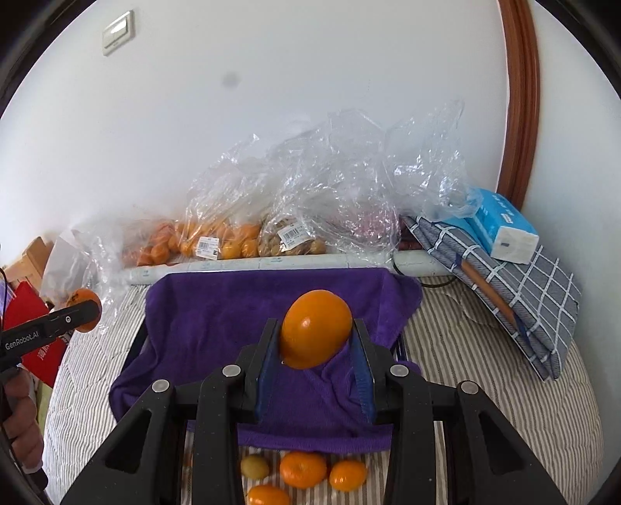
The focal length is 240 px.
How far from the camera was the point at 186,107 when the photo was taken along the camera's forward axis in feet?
1.032

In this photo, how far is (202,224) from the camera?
406mm

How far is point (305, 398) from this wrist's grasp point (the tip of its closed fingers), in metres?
0.128

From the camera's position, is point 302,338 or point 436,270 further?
point 436,270

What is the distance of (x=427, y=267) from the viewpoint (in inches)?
12.15

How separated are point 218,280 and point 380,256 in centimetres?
22.3

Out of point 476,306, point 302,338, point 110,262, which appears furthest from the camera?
point 110,262

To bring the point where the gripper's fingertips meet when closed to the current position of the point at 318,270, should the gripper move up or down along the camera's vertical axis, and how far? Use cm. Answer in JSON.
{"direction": "up", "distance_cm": 2.9}

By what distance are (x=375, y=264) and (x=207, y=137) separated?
14.18 inches

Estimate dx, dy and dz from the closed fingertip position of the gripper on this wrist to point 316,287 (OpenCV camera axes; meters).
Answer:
(0.001, -0.007, 0.175)

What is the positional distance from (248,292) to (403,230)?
0.244 metres

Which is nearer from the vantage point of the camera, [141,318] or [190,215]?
[141,318]

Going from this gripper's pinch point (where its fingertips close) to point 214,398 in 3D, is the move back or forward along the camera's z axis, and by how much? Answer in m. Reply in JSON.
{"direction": "back", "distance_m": 0.070}

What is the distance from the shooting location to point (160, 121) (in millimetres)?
322

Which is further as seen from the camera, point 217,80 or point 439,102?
point 439,102

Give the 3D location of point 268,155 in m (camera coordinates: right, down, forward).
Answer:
(-0.078, -0.184, 0.371)

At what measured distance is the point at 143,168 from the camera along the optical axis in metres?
0.376

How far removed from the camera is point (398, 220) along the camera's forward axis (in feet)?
0.959

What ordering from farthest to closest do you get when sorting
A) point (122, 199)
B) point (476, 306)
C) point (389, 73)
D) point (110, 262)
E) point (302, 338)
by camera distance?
point (122, 199)
point (110, 262)
point (389, 73)
point (476, 306)
point (302, 338)

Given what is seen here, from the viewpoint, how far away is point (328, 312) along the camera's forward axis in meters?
0.107

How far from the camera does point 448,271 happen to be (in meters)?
0.301

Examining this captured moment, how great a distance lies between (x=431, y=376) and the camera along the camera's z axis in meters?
0.217

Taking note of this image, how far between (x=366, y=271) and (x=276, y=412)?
194mm

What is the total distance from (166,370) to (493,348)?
1.345ft

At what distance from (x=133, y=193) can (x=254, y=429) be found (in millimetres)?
524

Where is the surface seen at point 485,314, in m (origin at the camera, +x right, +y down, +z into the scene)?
(0.232, 0.068, 0.260)

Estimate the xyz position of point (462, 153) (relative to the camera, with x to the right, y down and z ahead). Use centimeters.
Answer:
(30.0, -22.6, 38.1)
